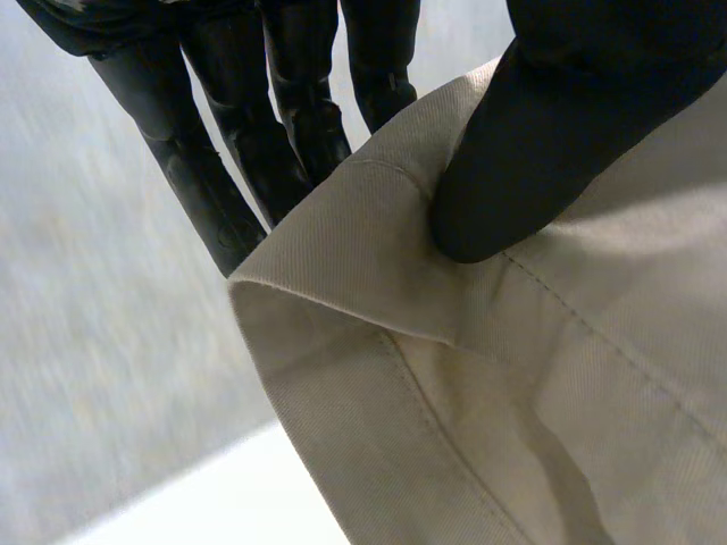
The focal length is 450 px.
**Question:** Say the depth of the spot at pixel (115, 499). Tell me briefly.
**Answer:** The depth is 31.0 inches.

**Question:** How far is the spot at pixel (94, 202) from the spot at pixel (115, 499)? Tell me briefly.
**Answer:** approx 20.5 inches

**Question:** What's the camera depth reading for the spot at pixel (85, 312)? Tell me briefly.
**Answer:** That's 28.4 inches.

